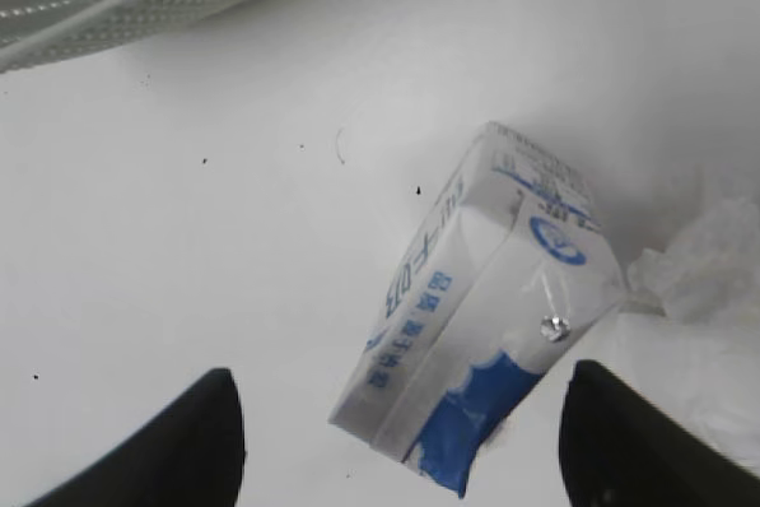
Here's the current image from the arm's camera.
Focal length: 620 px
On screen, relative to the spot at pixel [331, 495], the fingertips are higher.
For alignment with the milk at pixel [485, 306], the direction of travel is right.
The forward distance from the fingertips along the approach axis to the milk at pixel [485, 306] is 0.5 in.
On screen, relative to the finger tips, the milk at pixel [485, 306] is higher.
